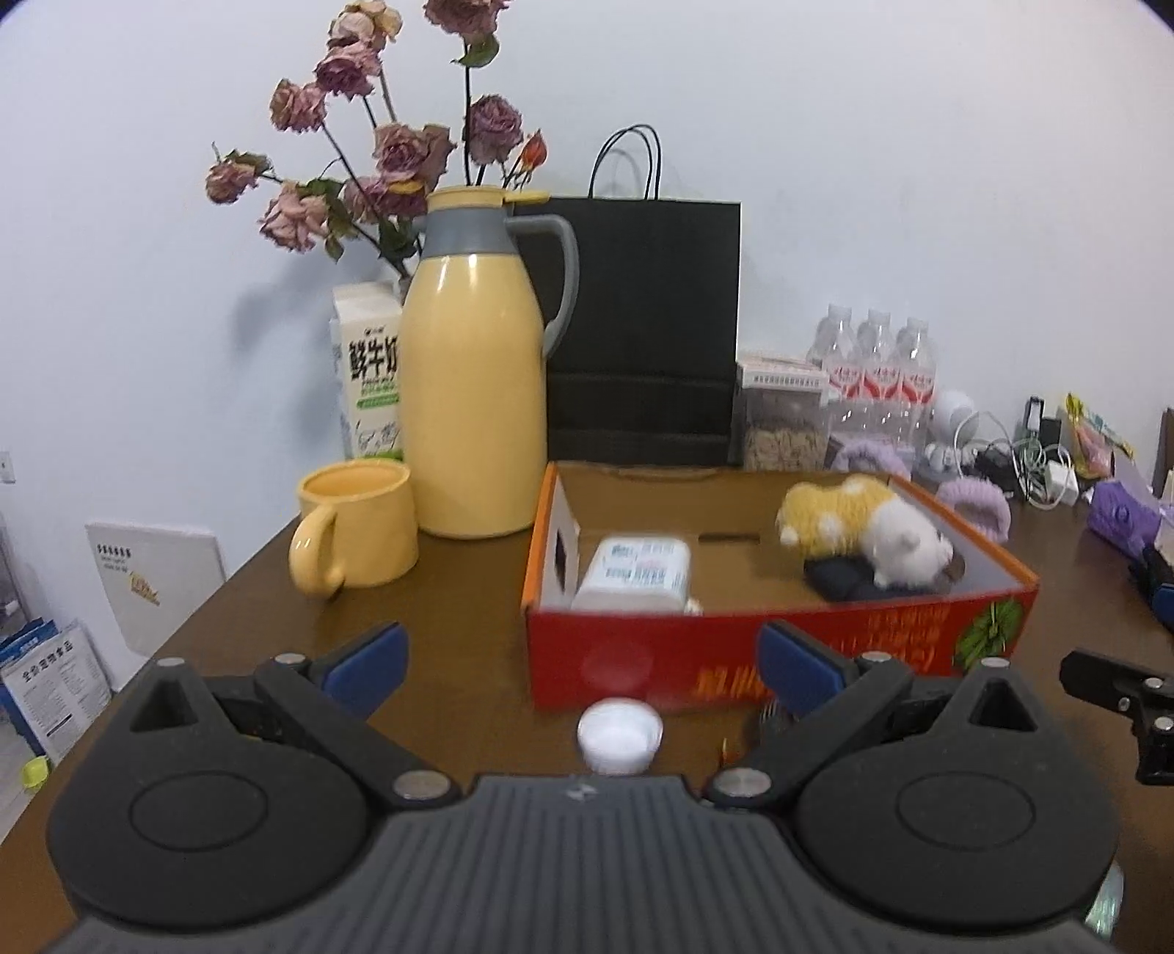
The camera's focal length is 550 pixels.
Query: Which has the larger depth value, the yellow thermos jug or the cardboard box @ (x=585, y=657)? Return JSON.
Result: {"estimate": "yellow thermos jug"}
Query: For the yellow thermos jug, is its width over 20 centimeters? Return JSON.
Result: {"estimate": false}
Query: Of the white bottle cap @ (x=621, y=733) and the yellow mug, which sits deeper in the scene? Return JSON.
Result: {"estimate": "yellow mug"}
